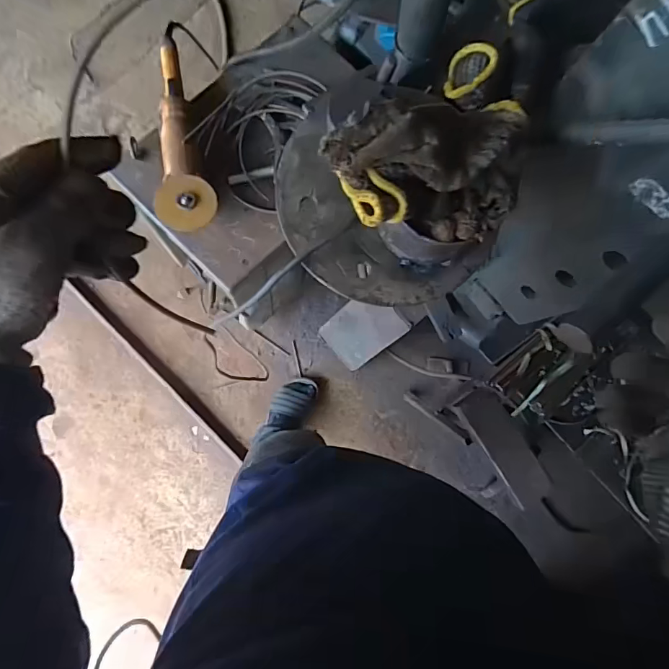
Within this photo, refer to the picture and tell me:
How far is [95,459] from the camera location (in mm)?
1234

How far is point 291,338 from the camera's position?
127.3 centimetres

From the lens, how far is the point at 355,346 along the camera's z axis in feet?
3.822

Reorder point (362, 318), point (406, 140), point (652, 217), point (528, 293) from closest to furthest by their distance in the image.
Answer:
point (406, 140), point (652, 217), point (528, 293), point (362, 318)

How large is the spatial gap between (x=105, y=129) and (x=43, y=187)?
1.286 metres

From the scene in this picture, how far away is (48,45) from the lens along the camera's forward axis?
1340mm

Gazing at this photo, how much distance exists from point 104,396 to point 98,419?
7.1 centimetres

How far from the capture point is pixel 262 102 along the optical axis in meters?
0.806

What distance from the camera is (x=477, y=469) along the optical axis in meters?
1.259

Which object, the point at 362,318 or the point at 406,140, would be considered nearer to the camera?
the point at 406,140

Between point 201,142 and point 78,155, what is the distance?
0.530 meters

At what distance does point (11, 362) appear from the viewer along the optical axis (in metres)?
0.267

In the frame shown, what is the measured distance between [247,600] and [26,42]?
1.713m

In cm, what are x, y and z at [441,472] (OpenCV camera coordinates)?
(30.7, 39.5, 124.9)

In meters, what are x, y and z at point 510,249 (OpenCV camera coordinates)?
(0.289, -0.141, 0.718)

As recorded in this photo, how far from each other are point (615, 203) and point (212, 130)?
0.632 m

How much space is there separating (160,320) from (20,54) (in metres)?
0.937

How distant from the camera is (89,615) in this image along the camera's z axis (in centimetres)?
124.5

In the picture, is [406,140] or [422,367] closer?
[406,140]

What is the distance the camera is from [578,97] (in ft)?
1.586

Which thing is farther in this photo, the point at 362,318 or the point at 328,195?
the point at 362,318

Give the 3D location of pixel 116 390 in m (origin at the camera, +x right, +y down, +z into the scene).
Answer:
(-0.613, 0.157, 1.227)

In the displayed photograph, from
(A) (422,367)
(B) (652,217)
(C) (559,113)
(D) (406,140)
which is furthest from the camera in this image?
(A) (422,367)
